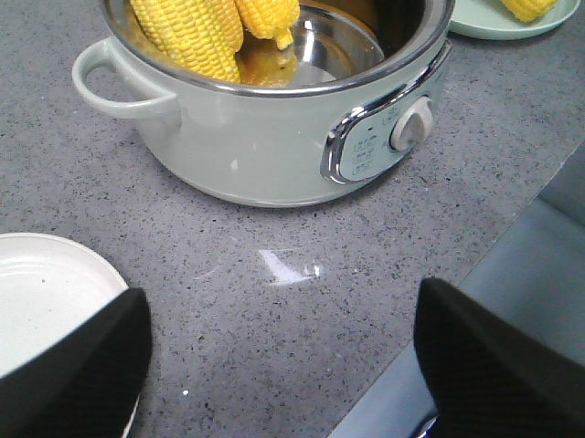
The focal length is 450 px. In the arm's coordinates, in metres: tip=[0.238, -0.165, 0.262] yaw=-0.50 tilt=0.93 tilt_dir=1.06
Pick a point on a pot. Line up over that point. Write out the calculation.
Pot: pixel (305, 141)
Spot straight below the gripper: (271, 411)
Offset right in the picture ~ 0.018 m
Offset up in the picture ~ 0.138 m
Picture right, in the arm's axes = (cos(yaw), sin(yaw)) = (cos(-0.50), sin(-0.50)) = (0.878, -0.479)
Picture up, in the arm's axes = (-sin(yaw), cos(yaw)) = (0.479, 0.878)
Move = offset right * picture right + offset up * picture up = 0.018 * (0.878, -0.479) + 0.138 * (0.479, 0.878) = (0.082, 0.113) m
New position = tip + move = (0.238, -0.165) + (0.082, 0.113) = (0.320, -0.052) m
Length of the move = sqrt(0.082**2 + 0.113**2) = 0.140 m
Lined up before moving (within 0.02 m)? 0.140 >= 0.02, so no
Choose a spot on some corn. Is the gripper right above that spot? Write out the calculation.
Corn: pixel (269, 18)
Spot straight below the gripper: (271, 411)
Offset right in the picture ~ -0.006 m
Offset up in the picture ~ 0.265 m
Picture right, in the arm's axes = (cos(yaw), sin(yaw)) = (cos(-0.50), sin(-0.50)) = (0.878, -0.479)
Picture up, in the arm's axes = (-sin(yaw), cos(yaw)) = (0.479, 0.878)
Move = offset right * picture right + offset up * picture up = -0.006 * (0.878, -0.479) + 0.265 * (0.479, 0.878) = (0.122, 0.236) m
New position = tip + move = (0.238, -0.165) + (0.122, 0.236) = (0.360, 0.071) m
Length of the move = sqrt(0.122**2 + 0.236**2) = 0.266 m
Lined up (within 0.02 m)? 0.266 >= 0.02, so no
